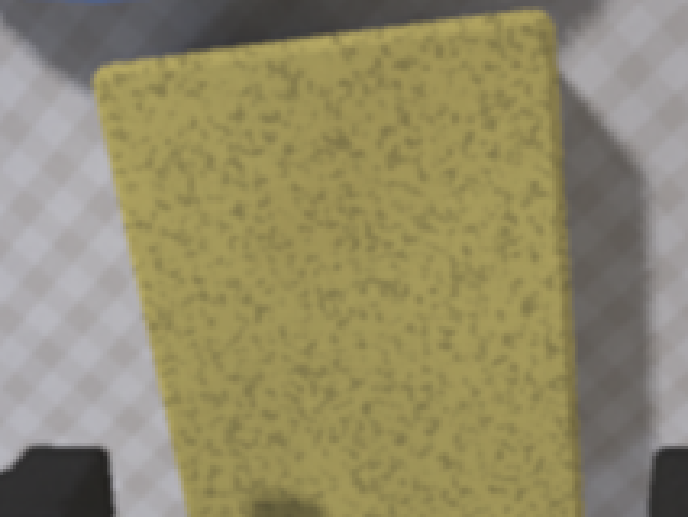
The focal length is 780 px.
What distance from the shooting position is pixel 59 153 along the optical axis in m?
0.165

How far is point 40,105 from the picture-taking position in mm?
162

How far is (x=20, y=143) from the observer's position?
165 millimetres

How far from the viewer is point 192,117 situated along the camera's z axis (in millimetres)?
120

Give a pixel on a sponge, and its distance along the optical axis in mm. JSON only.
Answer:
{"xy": [363, 315], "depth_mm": 127}

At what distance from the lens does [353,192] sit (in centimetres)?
12.1

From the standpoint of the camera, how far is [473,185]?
119 millimetres

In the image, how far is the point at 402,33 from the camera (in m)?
0.115
